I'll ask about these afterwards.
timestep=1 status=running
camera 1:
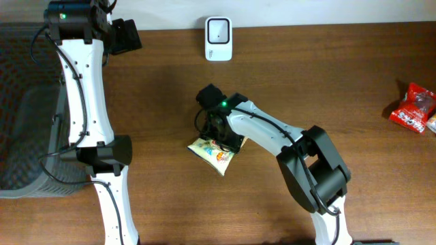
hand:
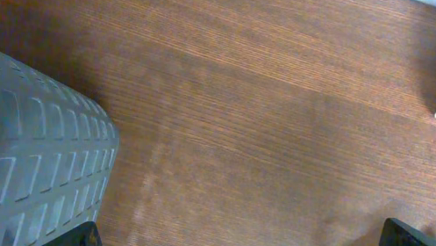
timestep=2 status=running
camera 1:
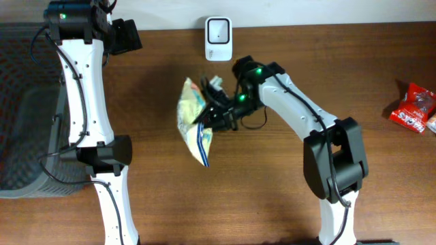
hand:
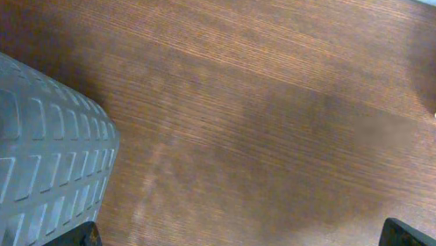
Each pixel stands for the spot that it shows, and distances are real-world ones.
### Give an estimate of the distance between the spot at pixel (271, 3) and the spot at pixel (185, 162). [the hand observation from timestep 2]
229 millimetres.

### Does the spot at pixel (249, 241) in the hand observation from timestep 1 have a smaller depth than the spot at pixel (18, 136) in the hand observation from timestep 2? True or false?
False.

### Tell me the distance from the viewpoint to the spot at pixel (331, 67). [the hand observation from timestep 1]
355 millimetres.

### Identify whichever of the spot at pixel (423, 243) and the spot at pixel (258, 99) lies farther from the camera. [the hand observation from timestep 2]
The spot at pixel (258, 99).

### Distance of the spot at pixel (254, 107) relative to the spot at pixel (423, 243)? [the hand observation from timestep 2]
294 millimetres.

